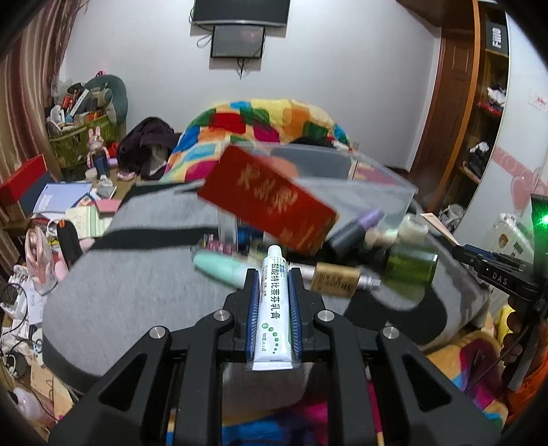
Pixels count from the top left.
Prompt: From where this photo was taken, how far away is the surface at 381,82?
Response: roughly 1.54 metres

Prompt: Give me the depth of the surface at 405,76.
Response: roughly 1.49 metres

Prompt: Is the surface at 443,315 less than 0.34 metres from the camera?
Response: yes

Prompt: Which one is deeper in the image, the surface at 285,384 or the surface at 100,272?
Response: the surface at 100,272

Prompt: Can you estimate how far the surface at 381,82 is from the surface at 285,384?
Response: roughly 2.31 metres

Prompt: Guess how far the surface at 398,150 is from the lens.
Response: roughly 2.10 metres

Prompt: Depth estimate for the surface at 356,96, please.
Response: roughly 1.64 metres

